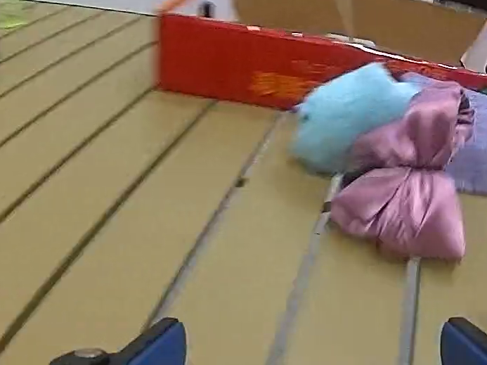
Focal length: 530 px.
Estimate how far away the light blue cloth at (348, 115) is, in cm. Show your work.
Actual size ≈ 4.3 cm
Endpoints: (319, 86), (366, 133)
Size in pixels = √((366 - 319)² + (133 - 86)²) = 66 px
Distance from the camera = focal length × actual size / size in pixels = 530 × 4.3 / 66 = 34.5 cm
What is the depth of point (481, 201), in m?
0.370
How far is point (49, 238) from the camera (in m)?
0.266
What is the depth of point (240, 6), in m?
0.605
